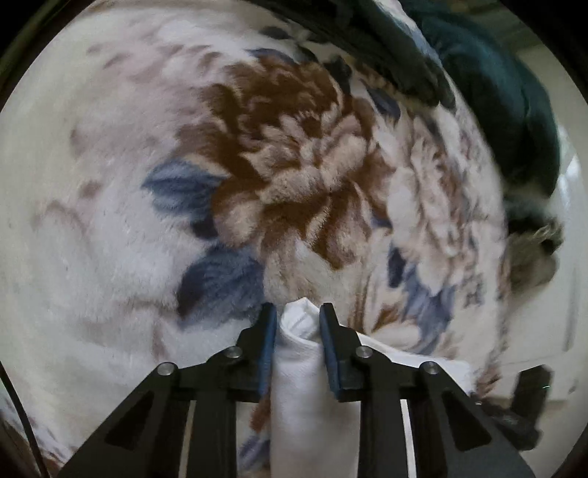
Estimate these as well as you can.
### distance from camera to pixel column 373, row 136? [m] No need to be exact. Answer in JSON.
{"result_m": 0.15}

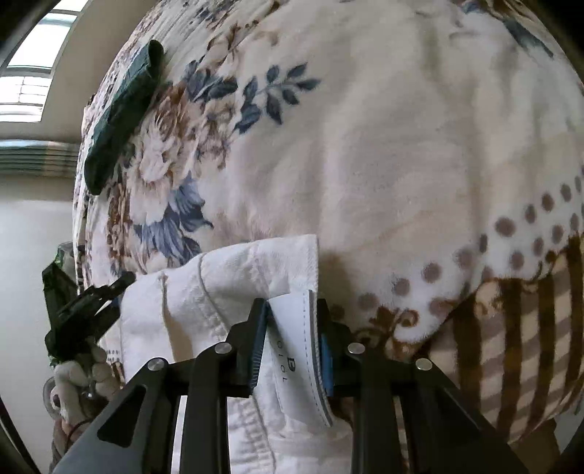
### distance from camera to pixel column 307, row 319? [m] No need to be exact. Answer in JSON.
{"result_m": 0.09}

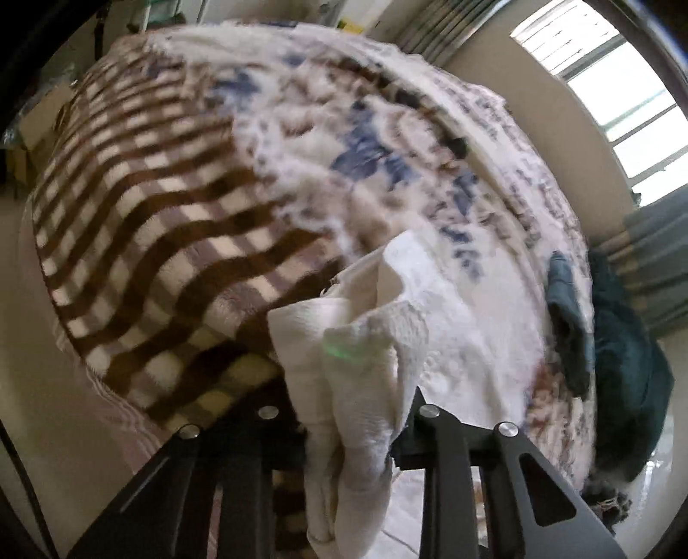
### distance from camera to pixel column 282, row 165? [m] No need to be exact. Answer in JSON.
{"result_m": 0.18}

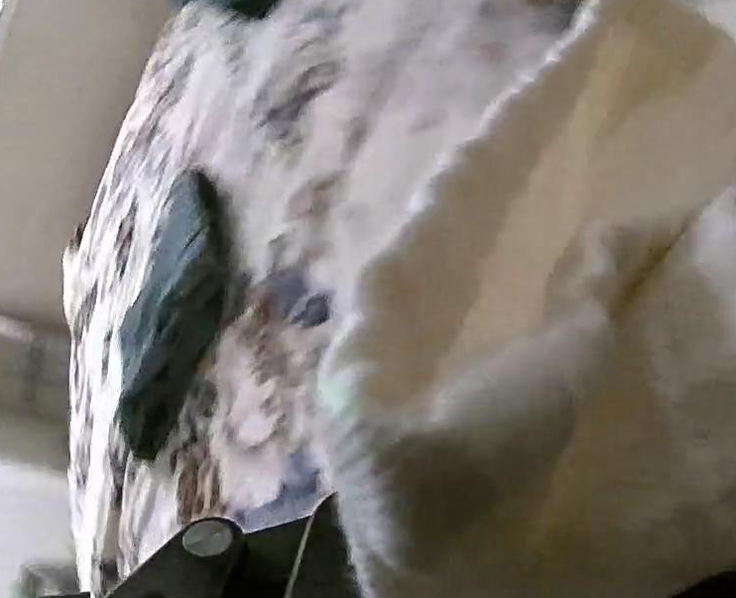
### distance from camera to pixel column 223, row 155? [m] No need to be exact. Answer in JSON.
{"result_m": 0.59}

